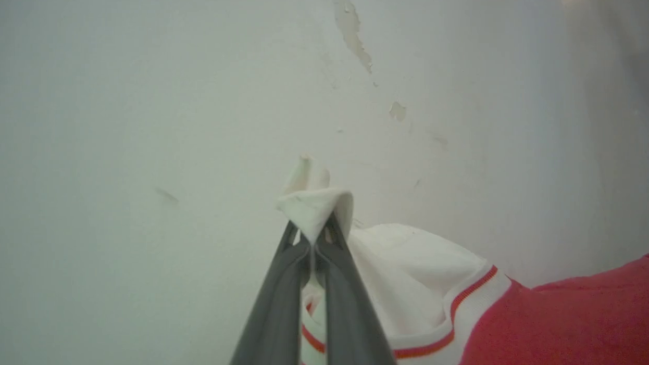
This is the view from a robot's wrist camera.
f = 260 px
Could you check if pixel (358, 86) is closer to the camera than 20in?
yes

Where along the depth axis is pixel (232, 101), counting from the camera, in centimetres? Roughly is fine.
19cm

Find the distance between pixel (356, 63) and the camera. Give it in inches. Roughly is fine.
9in

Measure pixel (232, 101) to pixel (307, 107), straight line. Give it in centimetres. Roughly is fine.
6cm

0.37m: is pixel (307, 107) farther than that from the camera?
no

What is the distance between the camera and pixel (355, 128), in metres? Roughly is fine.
0.21m

